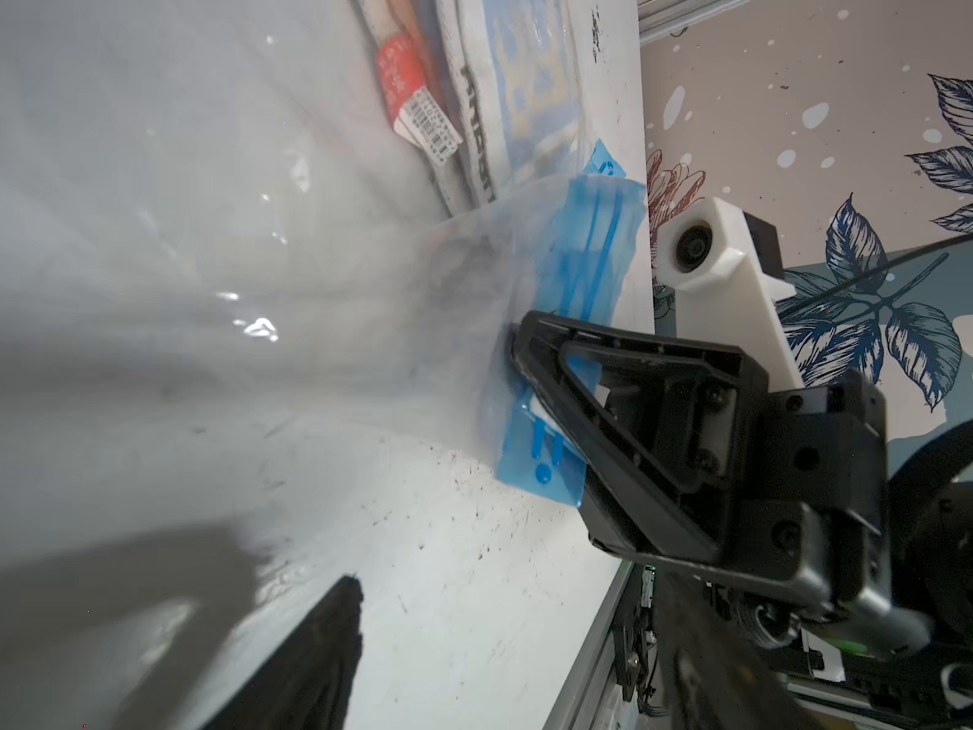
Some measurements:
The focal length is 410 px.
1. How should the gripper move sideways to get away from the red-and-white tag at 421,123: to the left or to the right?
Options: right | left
right
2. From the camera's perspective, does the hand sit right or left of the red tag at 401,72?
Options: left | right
right
